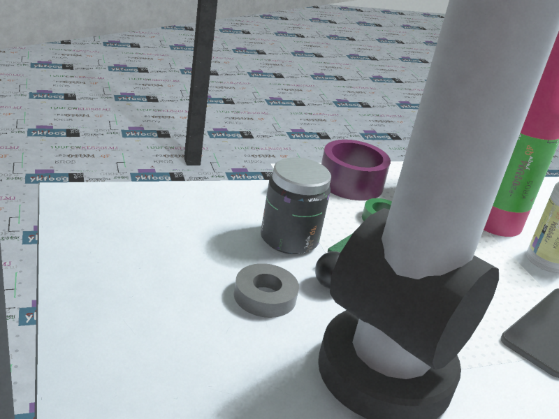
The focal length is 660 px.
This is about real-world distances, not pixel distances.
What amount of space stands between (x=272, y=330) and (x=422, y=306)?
0.196 meters

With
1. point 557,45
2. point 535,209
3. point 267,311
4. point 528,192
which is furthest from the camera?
point 535,209

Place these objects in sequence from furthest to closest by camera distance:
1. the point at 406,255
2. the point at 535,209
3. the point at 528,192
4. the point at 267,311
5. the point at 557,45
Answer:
1. the point at 535,209
2. the point at 528,192
3. the point at 557,45
4. the point at 267,311
5. the point at 406,255

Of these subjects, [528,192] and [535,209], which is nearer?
[528,192]

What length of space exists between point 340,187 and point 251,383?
1.275 feet

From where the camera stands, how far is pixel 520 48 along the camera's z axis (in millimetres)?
438

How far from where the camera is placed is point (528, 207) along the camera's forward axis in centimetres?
89.7

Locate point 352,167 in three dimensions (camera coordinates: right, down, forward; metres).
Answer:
(0.101, -0.059, 0.916)

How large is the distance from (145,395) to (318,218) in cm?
29.9

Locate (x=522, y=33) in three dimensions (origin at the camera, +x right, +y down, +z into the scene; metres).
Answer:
(0.159, -0.116, 0.433)

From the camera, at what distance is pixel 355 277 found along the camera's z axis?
22.41 inches

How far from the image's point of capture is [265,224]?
796 mm

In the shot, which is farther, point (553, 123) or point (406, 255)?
point (553, 123)

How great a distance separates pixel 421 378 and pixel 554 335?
217 millimetres

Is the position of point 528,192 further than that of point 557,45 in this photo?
Yes

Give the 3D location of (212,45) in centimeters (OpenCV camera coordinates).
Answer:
(-25.2, -61.6, 246.7)

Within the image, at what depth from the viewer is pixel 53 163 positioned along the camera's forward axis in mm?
2568

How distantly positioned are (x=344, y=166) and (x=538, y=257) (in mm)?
281

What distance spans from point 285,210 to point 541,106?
34.8cm

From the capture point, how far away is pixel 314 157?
2.964 m

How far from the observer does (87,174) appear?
2536 mm

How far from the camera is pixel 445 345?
548 mm

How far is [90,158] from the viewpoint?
2.644 m
